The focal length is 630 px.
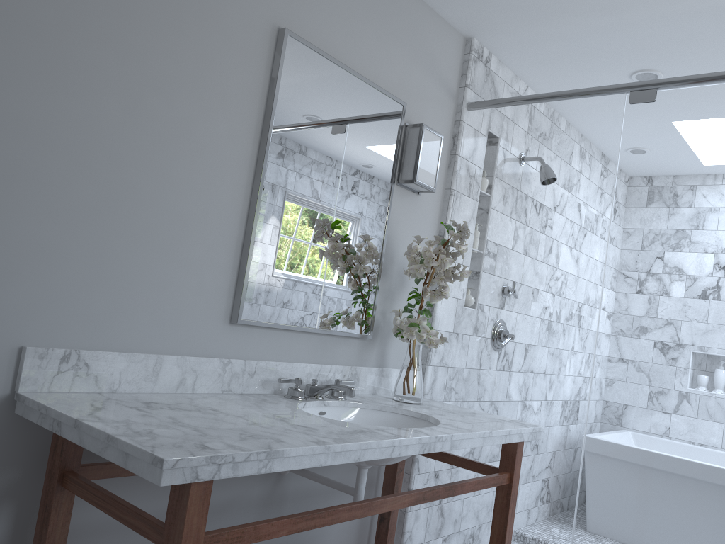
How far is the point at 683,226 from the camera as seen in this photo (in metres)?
6.64

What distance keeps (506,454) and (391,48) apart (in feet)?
5.36

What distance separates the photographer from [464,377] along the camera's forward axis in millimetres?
5465

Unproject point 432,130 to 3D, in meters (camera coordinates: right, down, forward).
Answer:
(0.30, -0.59, 2.63)

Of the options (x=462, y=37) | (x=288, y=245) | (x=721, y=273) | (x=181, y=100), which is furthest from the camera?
(x=721, y=273)

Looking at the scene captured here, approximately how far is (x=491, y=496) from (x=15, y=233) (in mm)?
4578

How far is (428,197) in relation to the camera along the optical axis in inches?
110

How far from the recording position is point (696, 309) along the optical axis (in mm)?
6103

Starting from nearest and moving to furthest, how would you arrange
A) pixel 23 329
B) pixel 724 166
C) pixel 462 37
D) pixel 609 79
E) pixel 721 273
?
pixel 23 329
pixel 462 37
pixel 609 79
pixel 721 273
pixel 724 166

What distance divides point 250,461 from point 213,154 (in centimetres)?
100

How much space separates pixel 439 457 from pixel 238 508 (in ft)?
2.70

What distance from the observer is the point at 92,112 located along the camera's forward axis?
161 centimetres

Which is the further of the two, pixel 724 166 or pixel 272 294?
pixel 724 166

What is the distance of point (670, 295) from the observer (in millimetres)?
6322

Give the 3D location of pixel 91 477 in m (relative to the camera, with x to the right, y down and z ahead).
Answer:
(-0.69, 0.52, 1.60)

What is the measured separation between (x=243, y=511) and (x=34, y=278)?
104 centimetres

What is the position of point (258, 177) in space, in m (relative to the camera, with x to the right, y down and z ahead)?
(-0.34, -0.30, 2.02)

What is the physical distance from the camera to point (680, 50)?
277 cm

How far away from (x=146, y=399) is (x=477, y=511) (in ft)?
13.5

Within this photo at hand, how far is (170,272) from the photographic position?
5.95 ft

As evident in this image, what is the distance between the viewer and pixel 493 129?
6.83 meters

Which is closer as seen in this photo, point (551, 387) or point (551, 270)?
point (551, 387)

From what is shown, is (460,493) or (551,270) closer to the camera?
(460,493)
